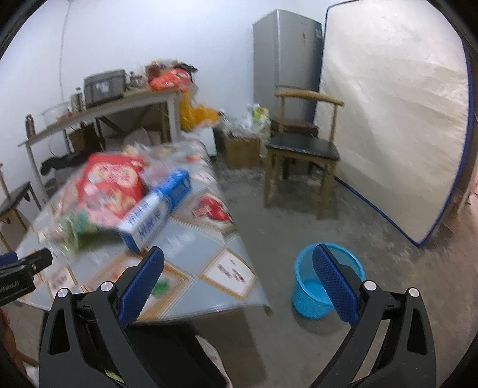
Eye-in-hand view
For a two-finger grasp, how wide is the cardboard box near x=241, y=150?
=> 30 cm.
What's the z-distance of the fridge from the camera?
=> 137 cm.
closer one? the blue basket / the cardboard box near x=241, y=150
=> The blue basket.
